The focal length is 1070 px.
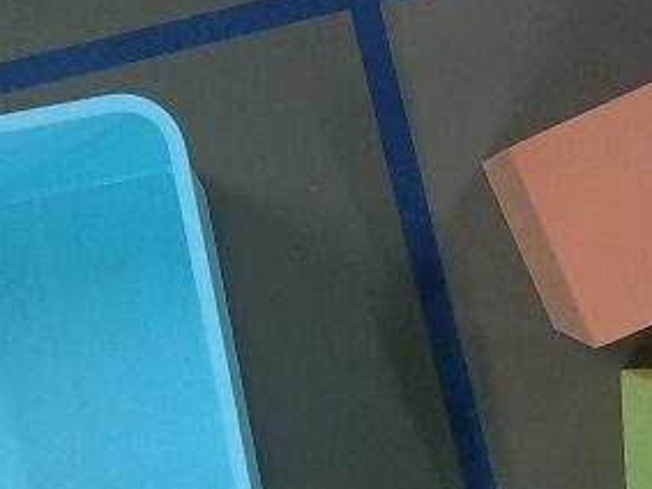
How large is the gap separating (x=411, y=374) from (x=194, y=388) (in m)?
0.07

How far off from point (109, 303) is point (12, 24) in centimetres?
9.9

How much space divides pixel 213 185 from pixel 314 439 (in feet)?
0.30

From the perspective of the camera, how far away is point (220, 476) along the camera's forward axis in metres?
0.36

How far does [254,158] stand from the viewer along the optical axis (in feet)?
1.18

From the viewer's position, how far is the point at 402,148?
0.36 meters

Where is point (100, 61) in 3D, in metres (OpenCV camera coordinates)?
(-0.076, -0.061, 0.359)

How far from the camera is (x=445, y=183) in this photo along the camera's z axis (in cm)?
35.8

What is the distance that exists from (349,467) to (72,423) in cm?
9.4

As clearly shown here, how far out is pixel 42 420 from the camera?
359 mm

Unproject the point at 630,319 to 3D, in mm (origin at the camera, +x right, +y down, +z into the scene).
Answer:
(85, 21, 299)

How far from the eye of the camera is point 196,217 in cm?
26.1

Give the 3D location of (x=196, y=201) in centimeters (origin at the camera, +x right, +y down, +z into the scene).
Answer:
(-3.2, -1.1, 26.5)

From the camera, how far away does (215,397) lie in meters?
0.36

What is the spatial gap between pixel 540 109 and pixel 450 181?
0.04 meters

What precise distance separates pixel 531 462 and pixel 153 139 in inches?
6.64

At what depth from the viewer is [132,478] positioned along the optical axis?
14.13 inches

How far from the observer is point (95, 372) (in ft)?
1.18
